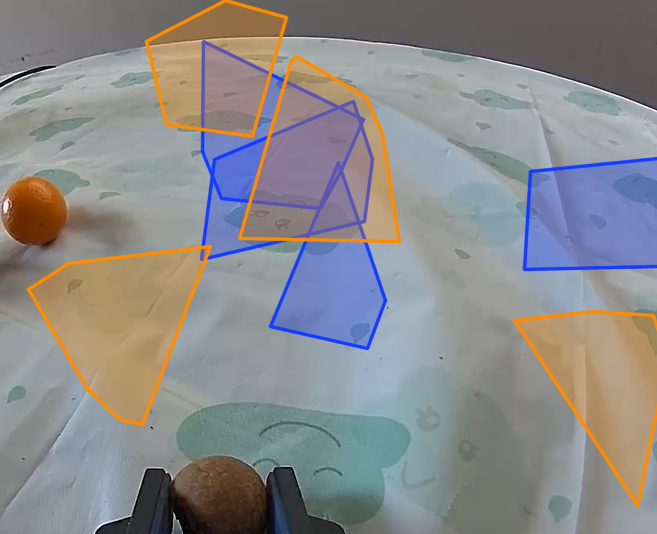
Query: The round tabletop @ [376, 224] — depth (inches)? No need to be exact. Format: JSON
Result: {"estimate_in": 8}
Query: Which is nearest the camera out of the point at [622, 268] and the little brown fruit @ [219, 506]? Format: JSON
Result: {"estimate": "little brown fruit @ [219, 506]"}
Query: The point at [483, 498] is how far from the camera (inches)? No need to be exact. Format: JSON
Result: {"estimate_in": 5}
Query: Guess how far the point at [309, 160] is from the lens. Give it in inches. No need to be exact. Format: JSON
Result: {"estimate_in": 10}
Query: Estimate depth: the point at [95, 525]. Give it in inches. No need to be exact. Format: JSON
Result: {"estimate_in": 4}
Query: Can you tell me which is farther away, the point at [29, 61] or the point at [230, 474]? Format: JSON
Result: {"estimate": "point at [29, 61]"}
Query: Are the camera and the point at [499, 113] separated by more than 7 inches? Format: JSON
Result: {"estimate": true}
